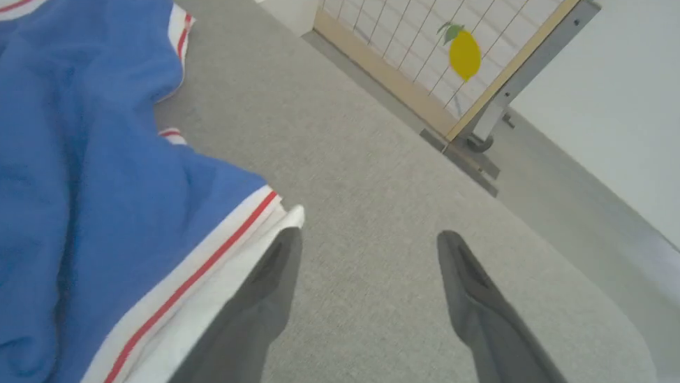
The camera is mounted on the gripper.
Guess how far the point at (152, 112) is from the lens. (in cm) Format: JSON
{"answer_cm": 26.7}

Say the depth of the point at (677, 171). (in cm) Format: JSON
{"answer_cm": 74.7}

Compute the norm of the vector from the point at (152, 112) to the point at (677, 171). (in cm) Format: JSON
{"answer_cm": 104.8}

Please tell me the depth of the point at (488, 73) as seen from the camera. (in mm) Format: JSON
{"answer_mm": 690}

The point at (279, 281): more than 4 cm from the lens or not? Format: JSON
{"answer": true}

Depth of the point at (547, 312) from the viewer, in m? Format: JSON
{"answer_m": 0.298}

